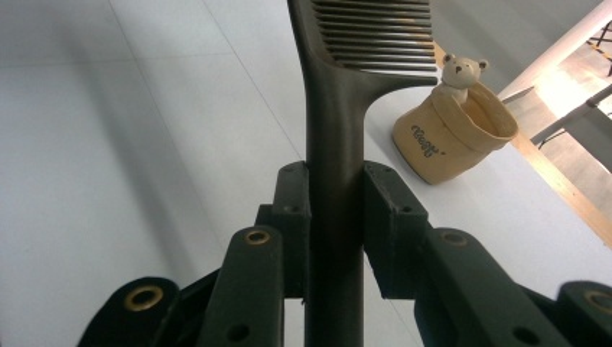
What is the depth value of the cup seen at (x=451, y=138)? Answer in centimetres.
26.6 cm.
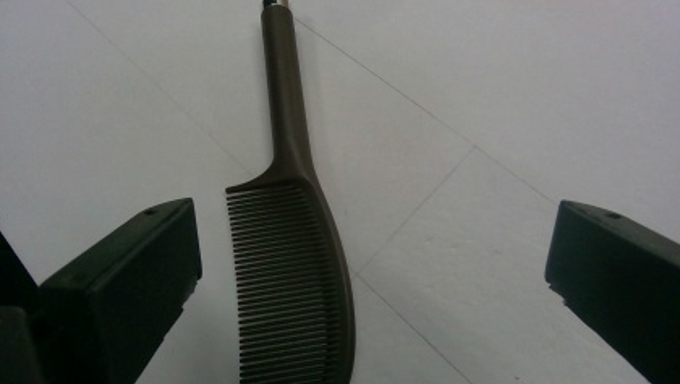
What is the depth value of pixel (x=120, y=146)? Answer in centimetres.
19.5 cm.
